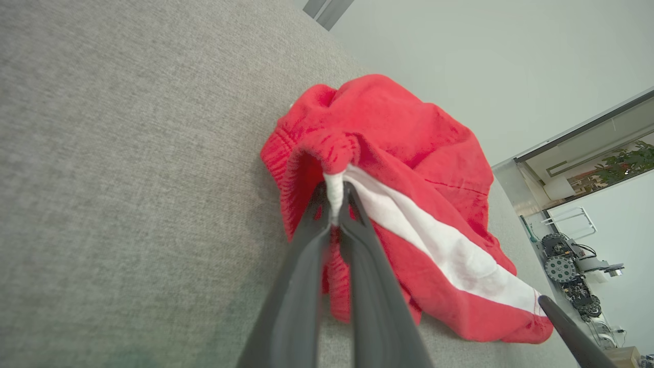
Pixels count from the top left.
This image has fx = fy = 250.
Along the viewing direction, how far away is the spot at <448, 166>? Use centimeters.
17.8
Which has the larger distance to the camera, the spot at <71, 57> or the spot at <463, 274>?
spot at <463, 274>
What depth does the camera see the spot at <295, 47> at? Use centimeters.
21.9
Quick one: the spot at <499, 77> or the spot at <560, 248>, which is farther out from the camera?
spot at <560, 248>
